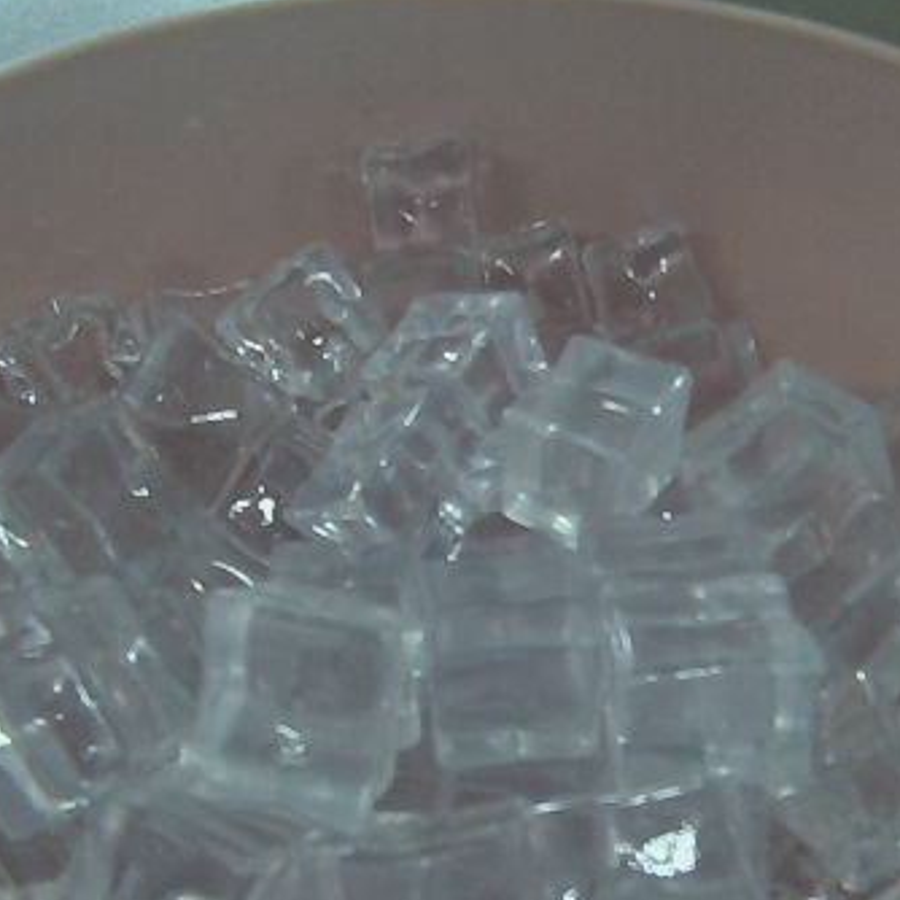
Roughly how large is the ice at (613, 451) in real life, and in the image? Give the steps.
Physical size ≈ 2.7 cm
Edges: (508, 415), (673, 473)
Size in pixels = √((673 − 508)² + (473 − 415)²) = 175 px
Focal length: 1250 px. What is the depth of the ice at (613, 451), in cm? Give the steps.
Depth = focal length × physical size / size in pixels = 1250 × 2.7 / 175 = 19.3 cm
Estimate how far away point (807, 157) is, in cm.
21.0
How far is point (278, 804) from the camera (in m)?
0.151
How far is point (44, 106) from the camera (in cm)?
19.8
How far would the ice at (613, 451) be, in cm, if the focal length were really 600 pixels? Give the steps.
Depth = focal length × physical size / size in pixels = 600 × 2.7 / 175 = 9.3 cm
